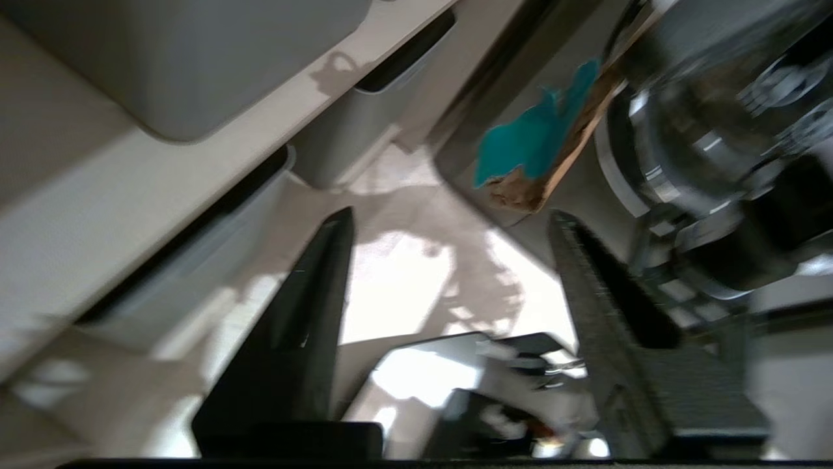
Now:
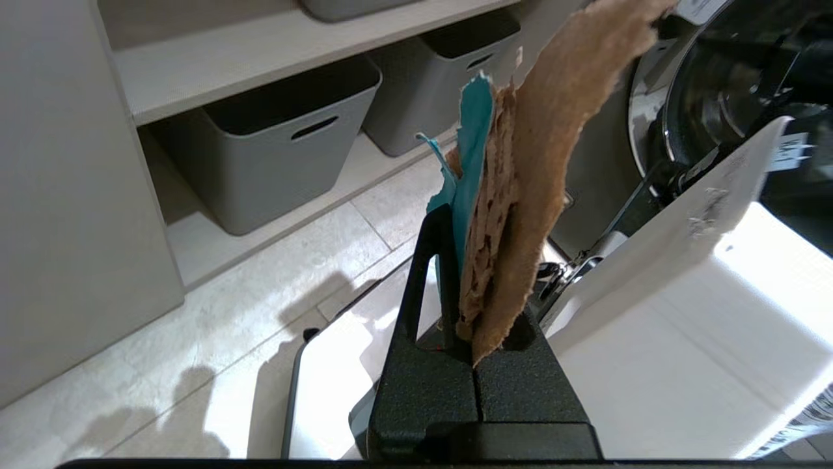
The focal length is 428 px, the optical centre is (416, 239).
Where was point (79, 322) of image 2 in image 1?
out of view
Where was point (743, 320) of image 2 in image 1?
out of view
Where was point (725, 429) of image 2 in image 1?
out of view
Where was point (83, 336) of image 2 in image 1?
out of view
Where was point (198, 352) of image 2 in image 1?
out of view
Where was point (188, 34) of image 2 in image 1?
out of view
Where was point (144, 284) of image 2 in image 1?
out of view
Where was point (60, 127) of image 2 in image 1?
out of view
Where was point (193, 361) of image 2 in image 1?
out of view
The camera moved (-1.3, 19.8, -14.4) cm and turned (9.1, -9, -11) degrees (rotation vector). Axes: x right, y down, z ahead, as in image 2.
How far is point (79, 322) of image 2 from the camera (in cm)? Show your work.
In image 1: out of view, so can't triangulate
Depth by eye ≈ 53.2 cm
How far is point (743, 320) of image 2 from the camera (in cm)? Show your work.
In image 1: out of view, so can't triangulate
Depth by eye ≈ 16.9 cm
